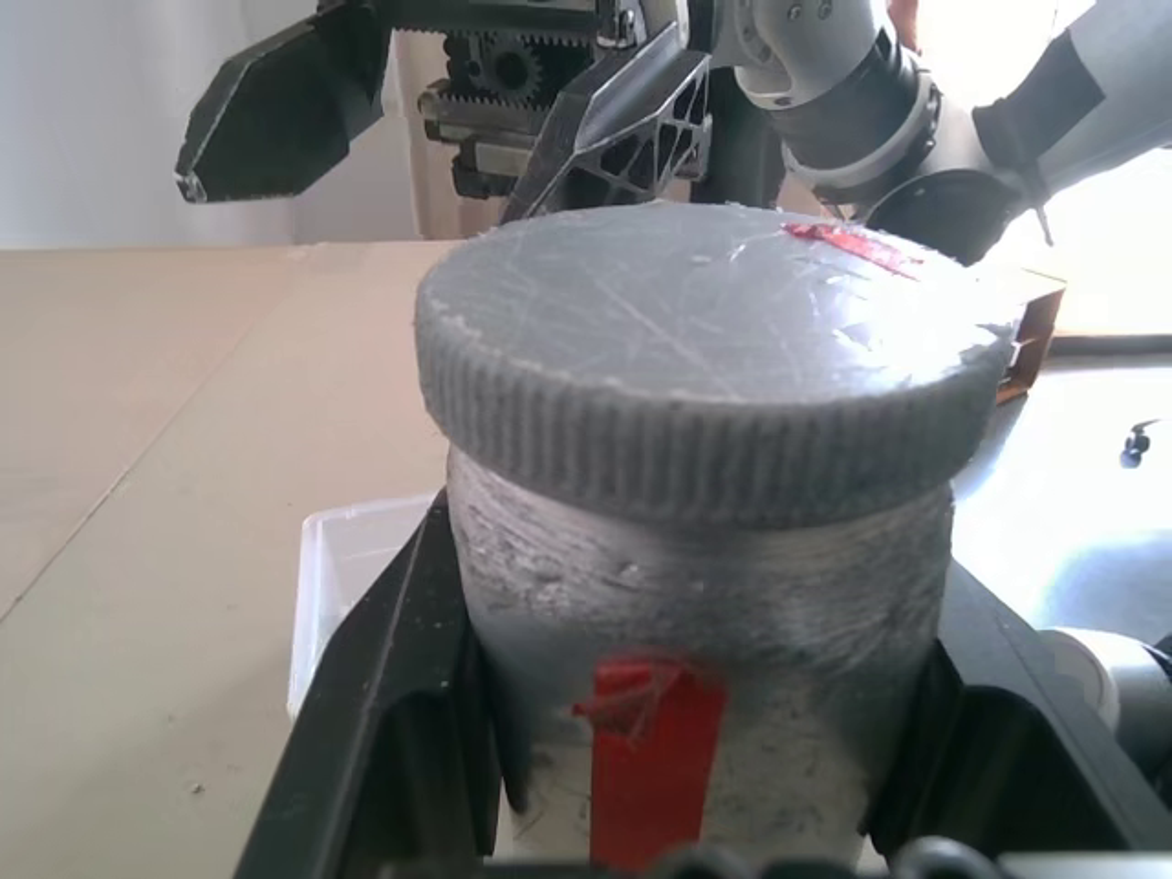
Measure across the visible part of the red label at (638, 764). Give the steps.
Real span ≈ 1.0 cm
Edge pixels: (592, 764), (711, 764)
Span in pixels = 711 − 592 = 119 px
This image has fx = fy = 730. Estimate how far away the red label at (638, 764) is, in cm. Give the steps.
Distance from the camera = focal length × real span / span in pixels = 730 × 1.0 / 119 = 6.1 cm
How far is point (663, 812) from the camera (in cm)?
6.3
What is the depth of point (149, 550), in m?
0.307
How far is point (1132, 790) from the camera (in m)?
0.055
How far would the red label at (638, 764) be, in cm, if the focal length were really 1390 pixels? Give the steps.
Distance from the camera = focal length × real span / span in pixels = 1390 × 1.0 / 119 = 11.7 cm
